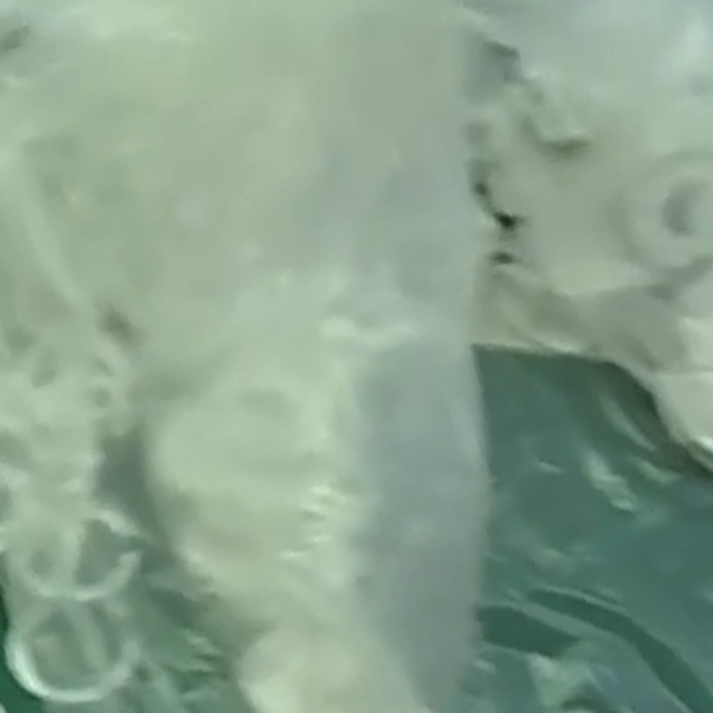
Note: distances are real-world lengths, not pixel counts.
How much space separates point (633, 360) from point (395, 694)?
0.198 meters

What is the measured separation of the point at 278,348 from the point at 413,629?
12.6 cm

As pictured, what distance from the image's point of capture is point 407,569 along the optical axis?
0.512m

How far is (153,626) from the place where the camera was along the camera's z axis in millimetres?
509

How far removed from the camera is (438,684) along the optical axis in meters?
0.501

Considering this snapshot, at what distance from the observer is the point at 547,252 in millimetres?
641

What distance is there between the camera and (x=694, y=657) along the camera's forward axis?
521 mm

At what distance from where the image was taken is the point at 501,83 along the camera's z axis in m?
0.642

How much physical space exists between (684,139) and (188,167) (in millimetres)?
219

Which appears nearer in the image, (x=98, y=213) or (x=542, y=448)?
(x=98, y=213)

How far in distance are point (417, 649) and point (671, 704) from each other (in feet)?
0.332

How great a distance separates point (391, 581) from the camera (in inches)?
20.16

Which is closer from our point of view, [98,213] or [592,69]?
[98,213]

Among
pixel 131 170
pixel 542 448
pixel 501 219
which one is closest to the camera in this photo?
pixel 131 170

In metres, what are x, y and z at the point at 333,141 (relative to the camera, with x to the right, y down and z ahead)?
(-0.011, -0.086, 0.543)

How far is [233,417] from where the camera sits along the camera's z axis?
0.535 metres

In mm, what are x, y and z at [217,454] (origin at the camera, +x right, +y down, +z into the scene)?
(-58, 41, 535)

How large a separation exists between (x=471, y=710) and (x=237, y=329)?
7.07 inches

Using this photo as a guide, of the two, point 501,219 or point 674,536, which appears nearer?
point 674,536

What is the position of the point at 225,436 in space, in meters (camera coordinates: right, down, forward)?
(-0.054, 0.033, 0.535)

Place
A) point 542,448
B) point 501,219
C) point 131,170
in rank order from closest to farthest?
point 131,170, point 542,448, point 501,219

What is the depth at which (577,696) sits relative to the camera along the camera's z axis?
20.10 inches

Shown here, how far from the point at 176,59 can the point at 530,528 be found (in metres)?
0.242
